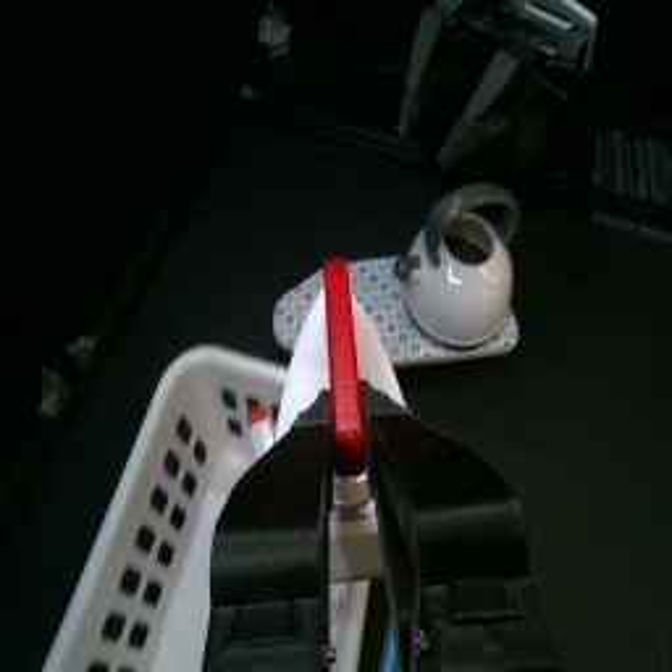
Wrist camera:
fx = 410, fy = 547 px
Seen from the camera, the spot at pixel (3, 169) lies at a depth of 36 centimeters.
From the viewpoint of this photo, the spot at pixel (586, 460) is 41 centimeters away.
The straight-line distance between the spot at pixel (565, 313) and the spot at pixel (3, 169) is 59 centimeters.
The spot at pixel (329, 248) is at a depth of 53 centimeters.
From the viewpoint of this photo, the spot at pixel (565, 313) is 48 centimeters away.
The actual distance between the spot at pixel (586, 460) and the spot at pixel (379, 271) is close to 27 centimeters.
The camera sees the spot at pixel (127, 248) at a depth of 50 centimeters.
